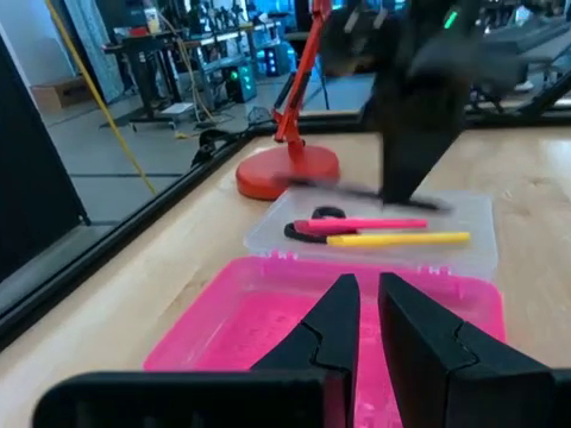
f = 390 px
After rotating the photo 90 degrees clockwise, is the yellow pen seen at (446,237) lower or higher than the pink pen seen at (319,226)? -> lower
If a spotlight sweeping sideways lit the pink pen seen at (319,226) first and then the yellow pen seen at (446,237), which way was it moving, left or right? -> right
